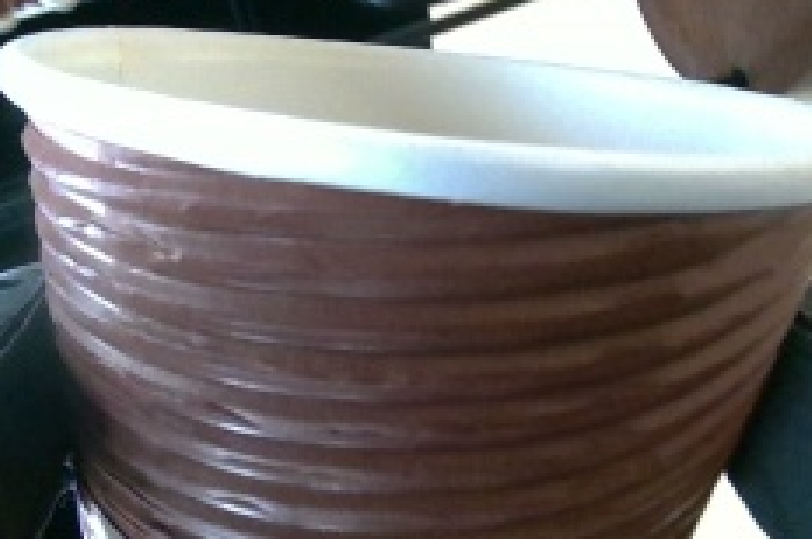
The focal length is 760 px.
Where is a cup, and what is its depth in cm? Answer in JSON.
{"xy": [428, 435], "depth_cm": 5.5}
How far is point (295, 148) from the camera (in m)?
0.047
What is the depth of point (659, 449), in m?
0.061
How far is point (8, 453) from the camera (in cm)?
7.4
